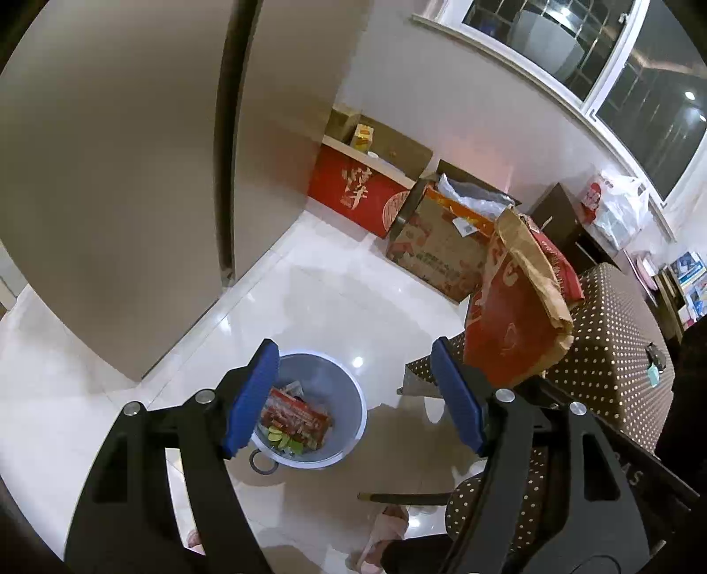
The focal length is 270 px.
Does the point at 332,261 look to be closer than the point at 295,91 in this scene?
No

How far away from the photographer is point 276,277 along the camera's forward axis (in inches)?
37.10

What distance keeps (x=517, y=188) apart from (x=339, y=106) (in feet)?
2.775

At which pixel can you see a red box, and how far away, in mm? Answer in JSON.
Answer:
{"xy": [358, 189], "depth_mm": 1117}

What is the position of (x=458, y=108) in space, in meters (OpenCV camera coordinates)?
(0.424, -0.674, 0.921)

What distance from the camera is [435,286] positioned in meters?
1.150

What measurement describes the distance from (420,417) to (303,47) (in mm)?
1088

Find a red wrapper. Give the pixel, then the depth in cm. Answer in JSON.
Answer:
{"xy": [294, 417], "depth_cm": 60.5}

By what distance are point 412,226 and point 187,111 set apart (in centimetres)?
86.2

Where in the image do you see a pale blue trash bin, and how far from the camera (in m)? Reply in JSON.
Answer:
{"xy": [340, 398], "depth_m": 0.587}

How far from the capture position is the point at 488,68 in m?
0.748

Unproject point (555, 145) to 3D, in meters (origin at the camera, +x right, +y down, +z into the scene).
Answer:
(0.819, -0.523, 0.806)

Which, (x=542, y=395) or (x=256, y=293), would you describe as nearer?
(x=542, y=395)

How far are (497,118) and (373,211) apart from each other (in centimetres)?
68.3

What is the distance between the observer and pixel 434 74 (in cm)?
86.5

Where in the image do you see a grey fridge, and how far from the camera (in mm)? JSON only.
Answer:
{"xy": [133, 176], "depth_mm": 289}

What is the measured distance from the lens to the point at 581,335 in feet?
0.656

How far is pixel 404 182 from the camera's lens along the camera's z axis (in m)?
1.010

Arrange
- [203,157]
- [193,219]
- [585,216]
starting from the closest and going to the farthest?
1. [203,157]
2. [193,219]
3. [585,216]

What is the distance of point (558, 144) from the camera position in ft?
2.609

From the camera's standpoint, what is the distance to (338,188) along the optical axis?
1.151 metres
